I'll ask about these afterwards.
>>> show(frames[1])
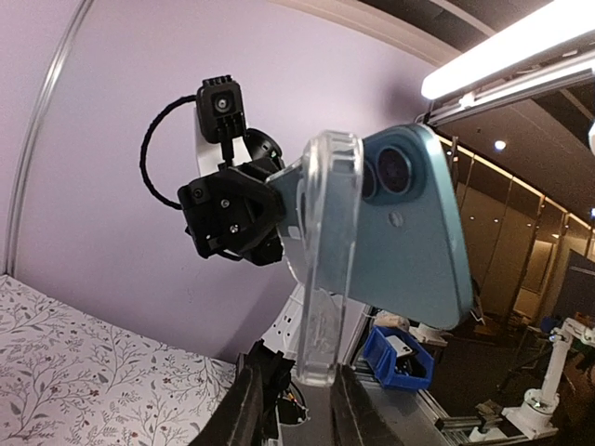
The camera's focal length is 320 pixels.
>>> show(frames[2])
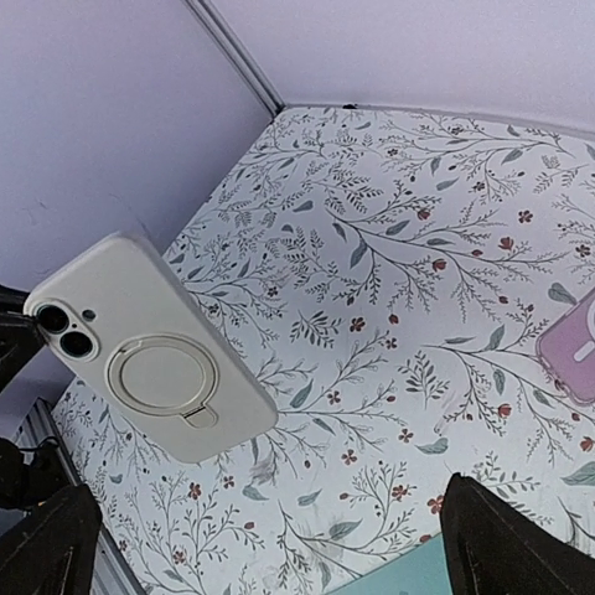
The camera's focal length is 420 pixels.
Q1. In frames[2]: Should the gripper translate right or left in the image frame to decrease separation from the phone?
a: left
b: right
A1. a

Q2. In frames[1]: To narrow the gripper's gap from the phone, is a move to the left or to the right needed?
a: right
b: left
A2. a

